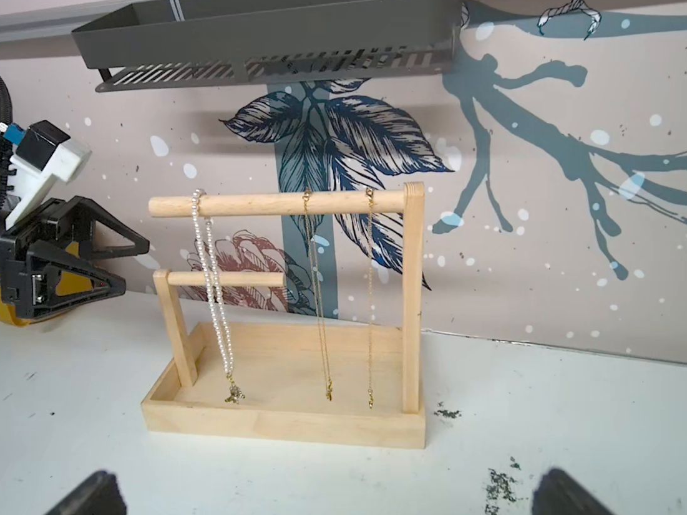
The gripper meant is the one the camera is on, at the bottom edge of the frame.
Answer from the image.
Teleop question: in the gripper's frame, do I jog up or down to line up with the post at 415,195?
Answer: Down
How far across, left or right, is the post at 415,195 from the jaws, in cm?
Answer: 6.8 cm to the right
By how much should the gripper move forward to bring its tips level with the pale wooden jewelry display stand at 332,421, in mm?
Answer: Around 249 mm
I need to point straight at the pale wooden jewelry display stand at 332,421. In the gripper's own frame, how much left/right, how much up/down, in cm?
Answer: 0.3 cm to the right; 24.7 cm down
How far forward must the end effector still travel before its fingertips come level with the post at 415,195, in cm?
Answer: Around 25.6 cm
